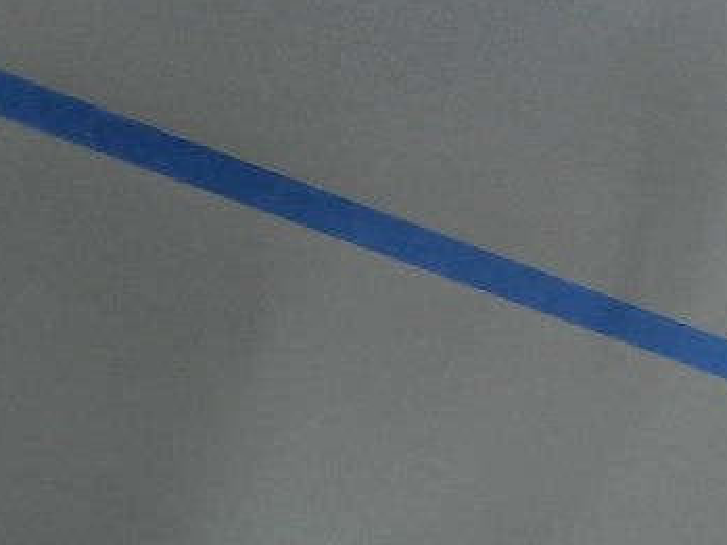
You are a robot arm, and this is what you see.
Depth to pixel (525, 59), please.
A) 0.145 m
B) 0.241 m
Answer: B)
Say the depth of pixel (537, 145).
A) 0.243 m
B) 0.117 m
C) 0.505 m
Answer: A)
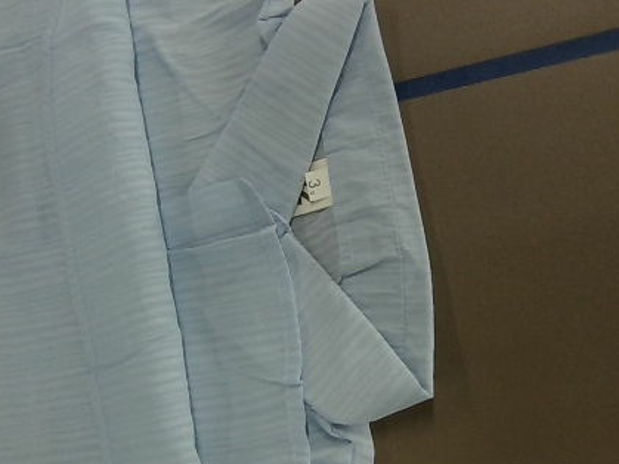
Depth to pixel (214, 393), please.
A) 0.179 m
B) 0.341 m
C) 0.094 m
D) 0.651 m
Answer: B)
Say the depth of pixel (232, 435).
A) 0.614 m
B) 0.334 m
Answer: B)
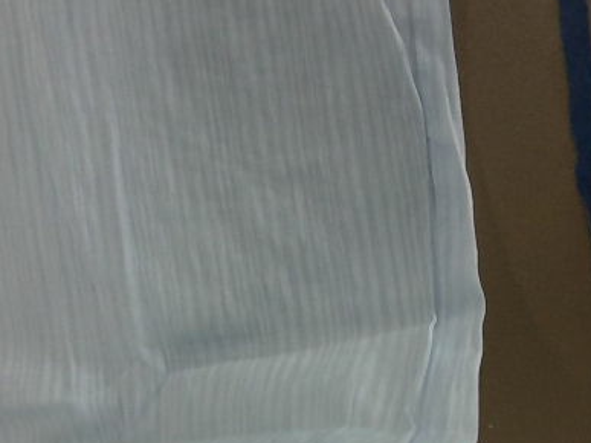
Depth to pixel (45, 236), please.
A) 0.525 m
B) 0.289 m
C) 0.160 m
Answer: B)
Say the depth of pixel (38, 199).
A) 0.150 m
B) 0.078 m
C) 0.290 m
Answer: C)
